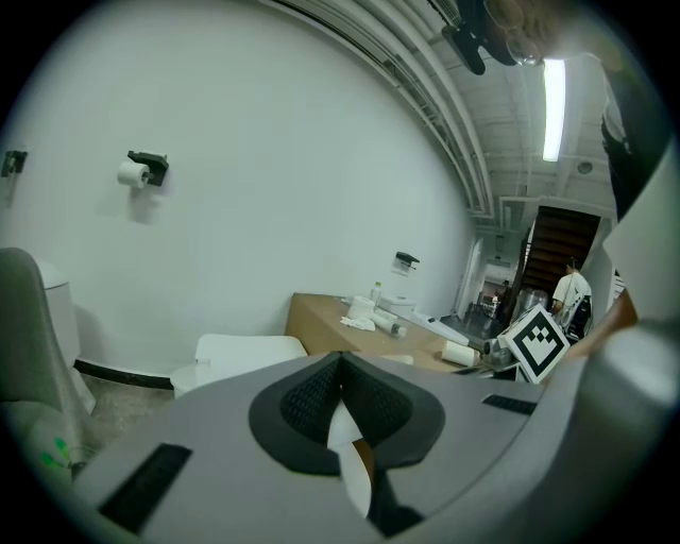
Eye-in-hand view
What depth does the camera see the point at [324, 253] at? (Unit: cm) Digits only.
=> 91.9
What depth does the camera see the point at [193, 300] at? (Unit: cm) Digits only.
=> 57.3
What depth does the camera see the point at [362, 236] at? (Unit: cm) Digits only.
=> 106.0
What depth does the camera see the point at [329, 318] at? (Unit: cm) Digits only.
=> 63.7
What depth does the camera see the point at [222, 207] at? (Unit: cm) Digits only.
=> 57.3
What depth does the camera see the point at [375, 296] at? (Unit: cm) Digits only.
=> 84.6
